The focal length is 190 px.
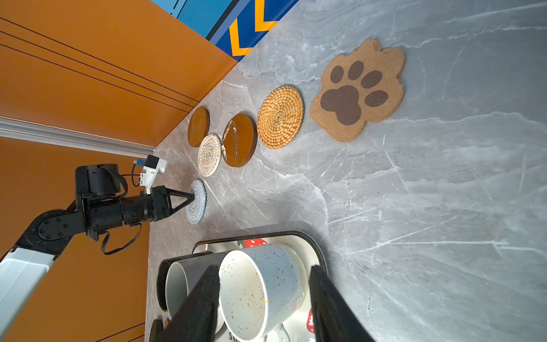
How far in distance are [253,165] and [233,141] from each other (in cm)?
7.6

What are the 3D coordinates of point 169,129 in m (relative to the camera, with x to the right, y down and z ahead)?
(-0.386, -0.133, 0.765)

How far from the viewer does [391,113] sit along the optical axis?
228 millimetres

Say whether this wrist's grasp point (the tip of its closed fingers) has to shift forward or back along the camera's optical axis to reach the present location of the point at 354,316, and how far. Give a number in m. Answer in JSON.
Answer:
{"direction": "back", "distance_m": 0.030}

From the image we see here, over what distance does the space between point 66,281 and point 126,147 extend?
45.9 centimetres

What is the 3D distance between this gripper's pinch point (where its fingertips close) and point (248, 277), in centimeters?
21.6

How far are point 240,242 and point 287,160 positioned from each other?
172 mm

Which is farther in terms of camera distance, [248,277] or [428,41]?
[248,277]

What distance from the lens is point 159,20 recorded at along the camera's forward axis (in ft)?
1.28

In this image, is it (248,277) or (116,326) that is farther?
(116,326)

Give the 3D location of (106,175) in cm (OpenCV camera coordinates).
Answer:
(-32.4, 1.9, 38.8)

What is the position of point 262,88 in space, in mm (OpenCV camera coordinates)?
(-8, -148, 395)

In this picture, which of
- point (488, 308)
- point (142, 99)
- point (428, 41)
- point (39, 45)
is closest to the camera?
point (488, 308)

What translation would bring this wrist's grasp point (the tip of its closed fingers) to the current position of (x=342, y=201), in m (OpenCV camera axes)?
(0.101, -0.006, 0.161)

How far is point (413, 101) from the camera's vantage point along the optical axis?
8.50 inches

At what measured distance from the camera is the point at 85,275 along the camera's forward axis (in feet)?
2.05

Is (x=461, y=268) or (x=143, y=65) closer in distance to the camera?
(x=461, y=268)

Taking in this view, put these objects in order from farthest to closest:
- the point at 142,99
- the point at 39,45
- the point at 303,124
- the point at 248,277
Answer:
the point at 142,99
the point at 39,45
the point at 303,124
the point at 248,277

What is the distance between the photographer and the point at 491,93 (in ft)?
0.58

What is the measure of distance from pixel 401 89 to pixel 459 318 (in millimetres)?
216

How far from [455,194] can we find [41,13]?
68.4cm

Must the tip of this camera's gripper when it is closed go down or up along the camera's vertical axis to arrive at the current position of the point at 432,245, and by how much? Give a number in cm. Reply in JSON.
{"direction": "down", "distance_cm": 2.3}

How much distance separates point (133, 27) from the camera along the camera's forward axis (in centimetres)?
39.6

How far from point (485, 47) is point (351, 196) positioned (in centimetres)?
18.6

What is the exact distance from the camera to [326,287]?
0.250ft

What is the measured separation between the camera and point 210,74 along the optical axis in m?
0.53

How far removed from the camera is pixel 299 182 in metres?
0.30
